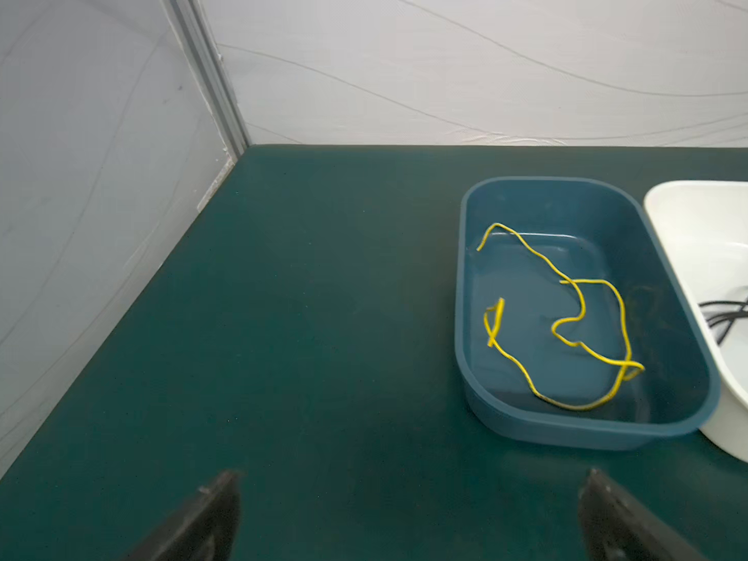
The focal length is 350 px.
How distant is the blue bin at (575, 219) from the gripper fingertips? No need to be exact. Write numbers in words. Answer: three hundred fifty-five millimetres
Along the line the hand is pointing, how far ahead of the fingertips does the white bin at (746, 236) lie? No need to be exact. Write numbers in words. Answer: two hundred seventy-four millimetres
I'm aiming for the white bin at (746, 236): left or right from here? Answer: right
